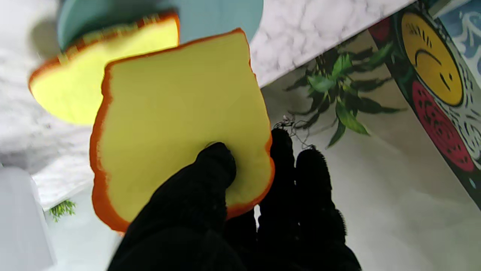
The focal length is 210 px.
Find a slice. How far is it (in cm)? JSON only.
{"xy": [65, 81], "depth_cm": 16.0}
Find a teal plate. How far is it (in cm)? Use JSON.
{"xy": [211, 17], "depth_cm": 18.9}
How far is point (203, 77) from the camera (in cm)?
12.8
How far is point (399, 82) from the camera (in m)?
0.558
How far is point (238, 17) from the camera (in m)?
0.198
